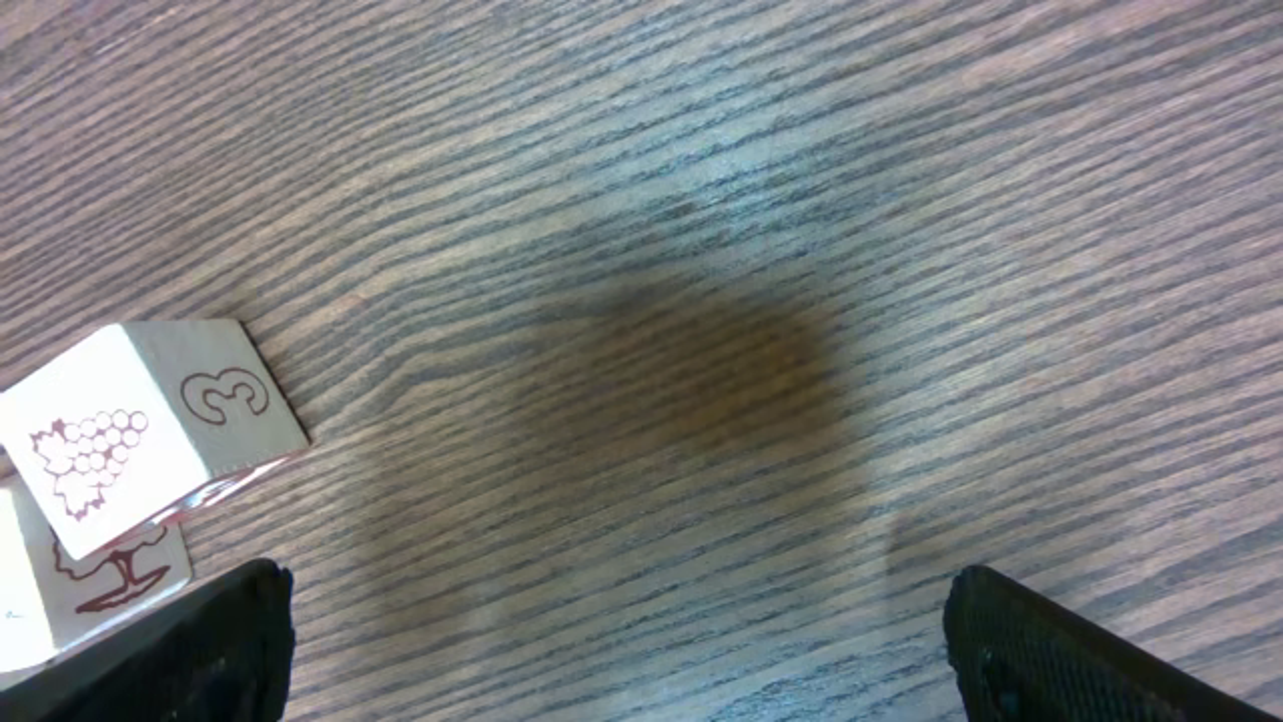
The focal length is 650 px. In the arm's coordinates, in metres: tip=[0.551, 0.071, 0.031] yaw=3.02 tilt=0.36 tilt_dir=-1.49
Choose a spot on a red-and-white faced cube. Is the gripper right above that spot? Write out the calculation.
Red-and-white faced cube: pixel (149, 422)
Going straight down, the gripper lands at: (649, 521)
Gap right in the image: about -0.081 m
Gap up in the image: about 0.022 m
Image right, in the arm's axes = (cos(yaw), sin(yaw)) = (cos(3.02), sin(3.02)) = (-0.993, 0.121)
Image up, in the arm's axes = (-sin(yaw), cos(yaw)) = (-0.121, -0.993)
Move = gap right * image right + gap up * image up = -0.081 * (-0.993, 0.121) + 0.022 * (-0.121, -0.993) = (0.078, -0.032) m
Target = tip + move = (0.551, 0.071) + (0.078, -0.032) = (0.629, 0.039) m
Length of the move = sqrt(0.078^2 + (-0.032)^2) = 0.084 m
Lined up (within 0.02 m)? 0.084 >= 0.02, so no
